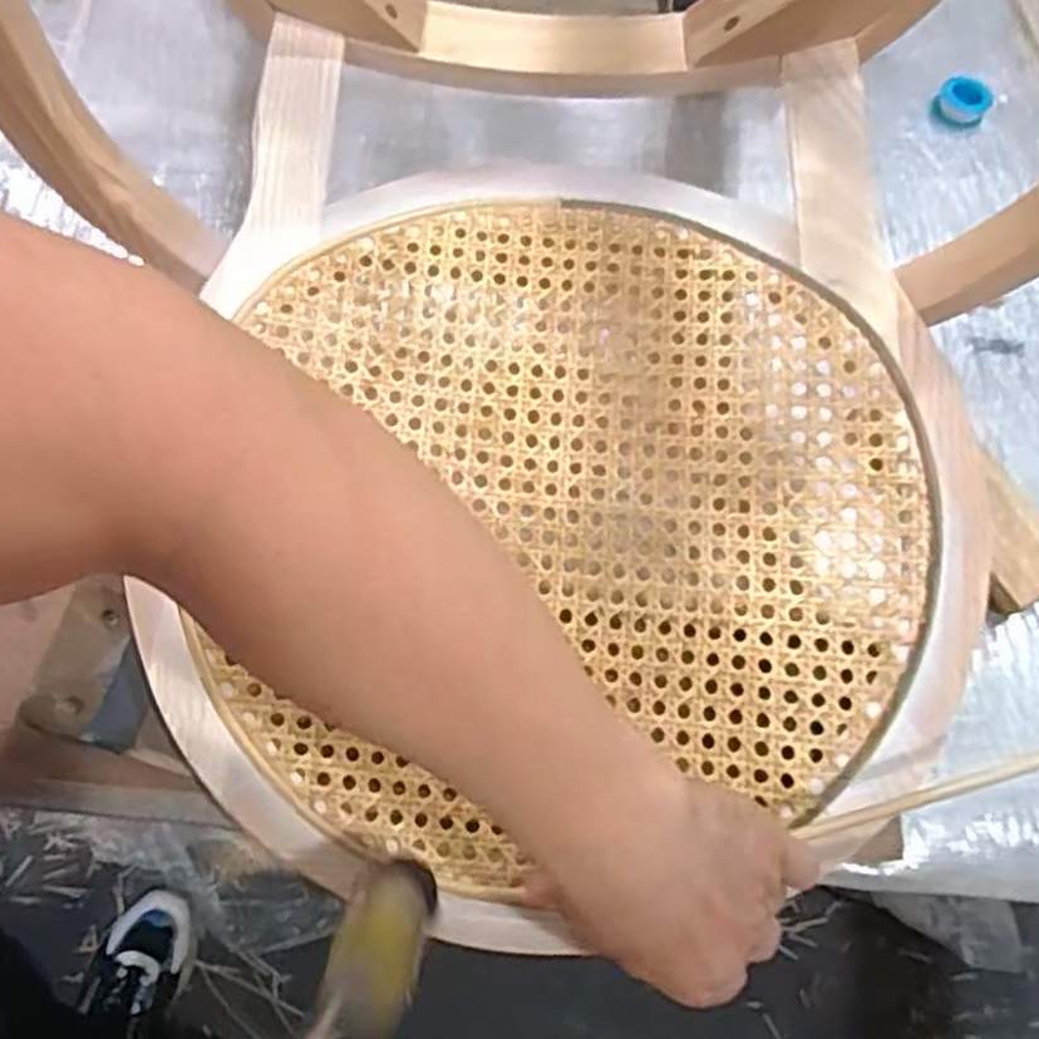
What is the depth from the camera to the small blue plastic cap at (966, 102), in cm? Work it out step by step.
Edge pixels: (931, 102), (994, 102)
Real span parallel to the image plane ≈ 5.1 cm
Apparent span = 994 - 931 = 63 px
Focal length ≈ 930 px
Distance = focal length × real span / apparent span = 930 × 5.1 / 63 = 75.3 cm
